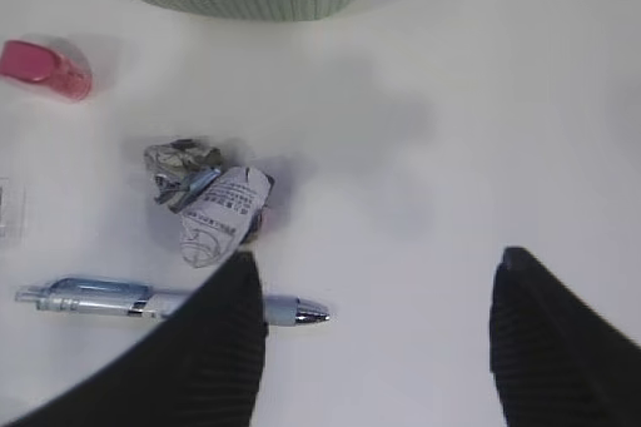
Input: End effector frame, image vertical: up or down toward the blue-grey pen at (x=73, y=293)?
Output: down
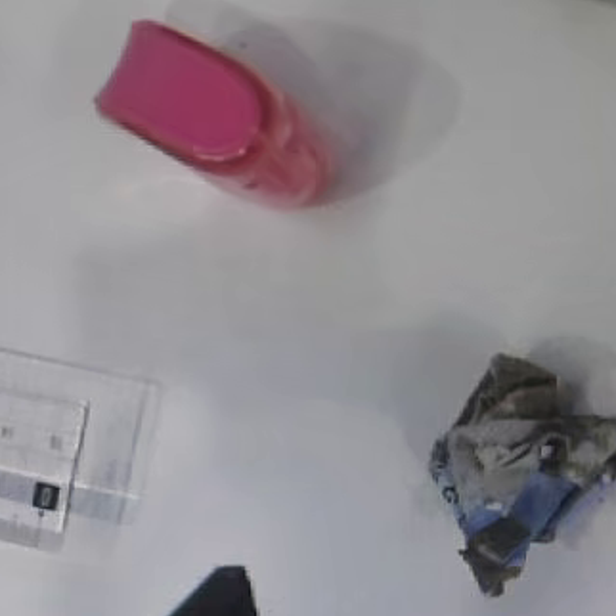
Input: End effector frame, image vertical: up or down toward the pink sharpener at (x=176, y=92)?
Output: up
